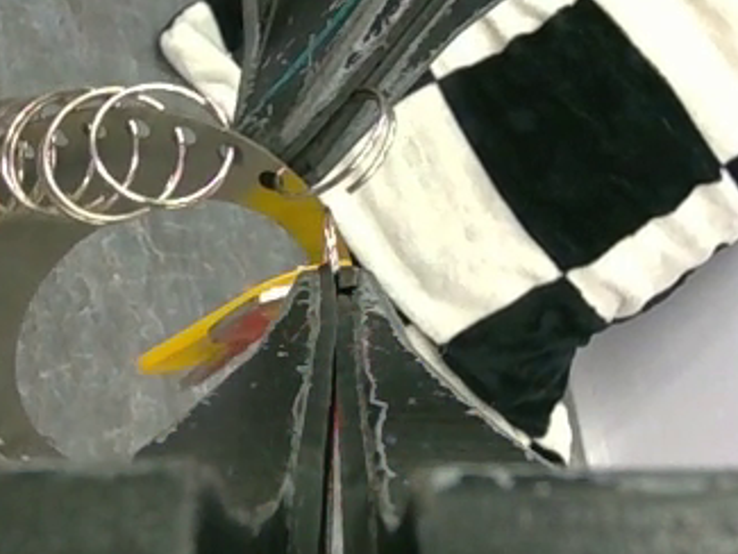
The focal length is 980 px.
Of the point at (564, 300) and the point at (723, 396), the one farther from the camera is the point at (723, 396).
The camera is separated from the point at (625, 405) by 88.3 centimeters.
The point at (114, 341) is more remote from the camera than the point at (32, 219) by 38.0 centimeters.
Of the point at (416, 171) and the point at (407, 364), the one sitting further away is the point at (416, 171).
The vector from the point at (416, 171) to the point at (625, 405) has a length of 33.8 centimeters.
